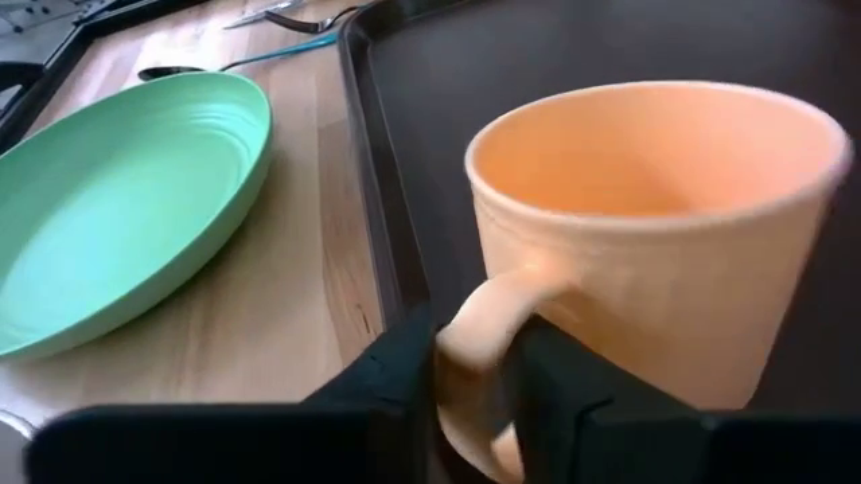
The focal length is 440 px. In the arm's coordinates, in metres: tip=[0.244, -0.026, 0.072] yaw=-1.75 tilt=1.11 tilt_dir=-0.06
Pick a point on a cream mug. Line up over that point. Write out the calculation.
Cream mug: pixel (655, 183)
Spot straight below the gripper: (512, 436)
Gap right in the image ~ 0.064 m
Gap up in the image ~ 0.053 m
Image right, in the arm's axes = (cos(yaw), sin(yaw)) = (cos(-1.75), sin(-1.75)) = (-0.178, -0.984)
Image up, in the arm's axes = (-sin(yaw), cos(yaw)) = (0.984, -0.178)
Move = gap right * image right + gap up * image up = 0.064 * (-0.178, -0.984) + 0.053 * (0.984, -0.178) = (0.041, -0.072) m
Goal = tip + move = (0.244, -0.026) + (0.041, -0.072) = (0.285, -0.098) m
Distance to move = sqrt(0.041**2 + (-0.072)**2) = 0.083 m
Already lined up (within 0.02 m)? 0.083 >= 0.02, so no
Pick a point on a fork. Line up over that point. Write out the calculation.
Fork: pixel (310, 27)
Spot straight below the gripper: (512, 436)
Gap right in the image ~ -0.154 m
Gap up in the image ~ 0.416 m
Image right, in the arm's axes = (cos(yaw), sin(yaw)) = (cos(-1.75), sin(-1.75)) = (-0.178, -0.984)
Image up, in the arm's axes = (-sin(yaw), cos(yaw)) = (0.984, -0.178)
Move = gap right * image right + gap up * image up = -0.154 * (-0.178, -0.984) + 0.416 * (0.984, -0.178) = (0.437, 0.077) m
Goal = tip + move = (0.244, -0.026) + (0.437, 0.077) = (0.681, 0.051) m
Distance to move = sqrt(0.437**2 + 0.077**2) = 0.444 m
Already lined up (within 0.02 m)? 0.444 >= 0.02, so no
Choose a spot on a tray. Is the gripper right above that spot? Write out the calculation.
Tray: pixel (447, 59)
Spot straight below the gripper: (512, 436)
Gap right in the image ~ -0.012 m
Gap up in the image ~ 0.287 m
Image right, in the arm's axes = (cos(yaw), sin(yaw)) = (cos(-1.75), sin(-1.75)) = (-0.178, -0.984)
Image up, in the arm's axes = (-sin(yaw), cos(yaw)) = (0.984, -0.178)
Move = gap right * image right + gap up * image up = -0.012 * (-0.178, -0.984) + 0.287 * (0.984, -0.178) = (0.285, -0.039) m
Goal = tip + move = (0.244, -0.026) + (0.285, -0.039) = (0.529, -0.065) m
Distance to move = sqrt(0.285**2 + (-0.039)**2) = 0.288 m
Lined up (within 0.02 m)? 0.288 >= 0.02, so no
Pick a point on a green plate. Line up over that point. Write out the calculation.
Green plate: pixel (129, 183)
Spot straight below the gripper: (512, 436)
Gap right in the image ~ -0.270 m
Gap up in the image ~ 0.206 m
Image right, in the arm's axes = (cos(yaw), sin(yaw)) = (cos(-1.75), sin(-1.75)) = (-0.178, -0.984)
Image up, in the arm's axes = (-sin(yaw), cos(yaw)) = (0.984, -0.178)
Move = gap right * image right + gap up * image up = -0.270 * (-0.178, -0.984) + 0.206 * (0.984, -0.178) = (0.251, 0.229) m
Goal = tip + move = (0.244, -0.026) + (0.251, 0.229) = (0.495, 0.203) m
Distance to move = sqrt(0.251**2 + 0.229**2) = 0.340 m
Already lined up (within 0.02 m)? 0.340 >= 0.02, so no
